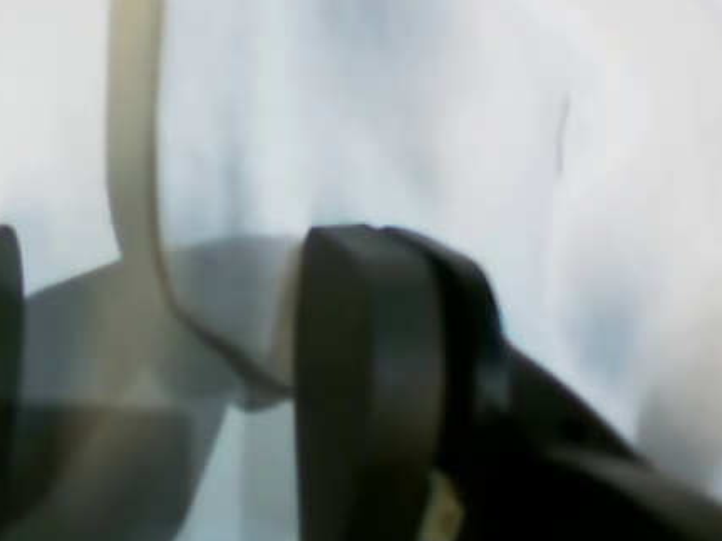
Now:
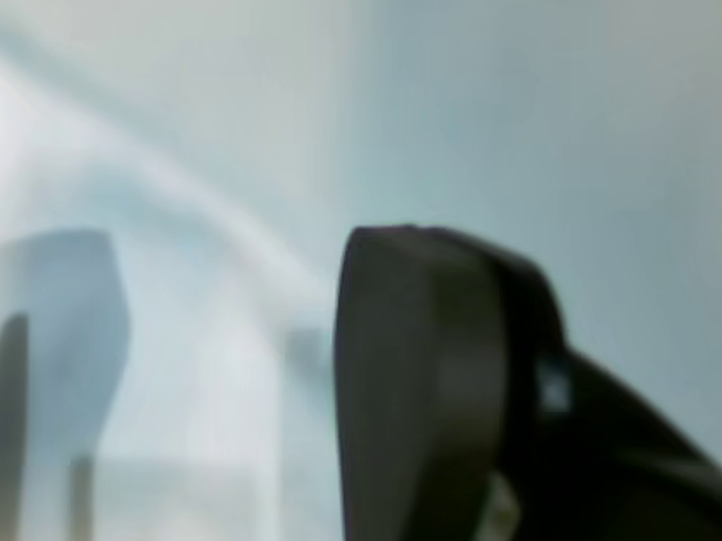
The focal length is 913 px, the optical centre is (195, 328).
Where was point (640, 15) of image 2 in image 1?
out of view
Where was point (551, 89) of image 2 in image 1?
out of view
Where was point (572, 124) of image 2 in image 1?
out of view
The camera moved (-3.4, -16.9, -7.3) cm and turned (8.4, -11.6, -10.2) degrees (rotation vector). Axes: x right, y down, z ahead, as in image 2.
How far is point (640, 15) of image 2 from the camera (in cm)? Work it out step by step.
Same point in image 1: out of view, so can't triangulate
Depth by eye ≈ 20.8 cm
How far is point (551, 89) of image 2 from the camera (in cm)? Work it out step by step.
Same point in image 1: out of view, so can't triangulate
Depth by eye ≈ 20.3 cm
